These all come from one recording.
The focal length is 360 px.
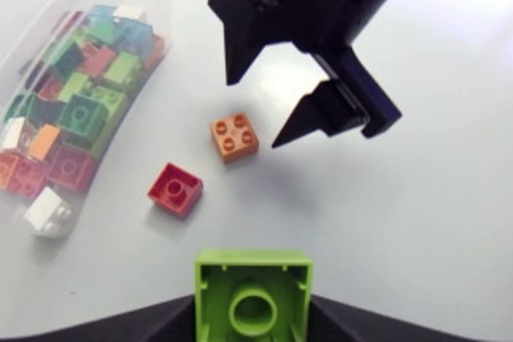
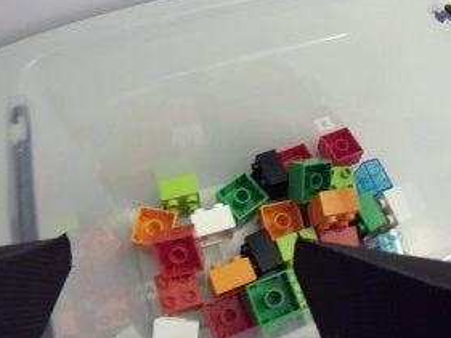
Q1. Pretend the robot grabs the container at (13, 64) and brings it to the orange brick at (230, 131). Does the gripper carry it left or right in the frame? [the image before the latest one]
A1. right

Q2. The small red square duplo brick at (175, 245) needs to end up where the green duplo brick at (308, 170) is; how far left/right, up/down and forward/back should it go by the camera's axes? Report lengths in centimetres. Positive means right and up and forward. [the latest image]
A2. [10.8, 5.4, 2.1]

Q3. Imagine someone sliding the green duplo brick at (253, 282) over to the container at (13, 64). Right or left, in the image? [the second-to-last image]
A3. left

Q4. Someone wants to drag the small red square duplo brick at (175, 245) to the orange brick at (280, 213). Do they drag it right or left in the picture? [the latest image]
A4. right

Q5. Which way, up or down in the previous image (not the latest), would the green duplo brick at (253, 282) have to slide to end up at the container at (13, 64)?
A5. up

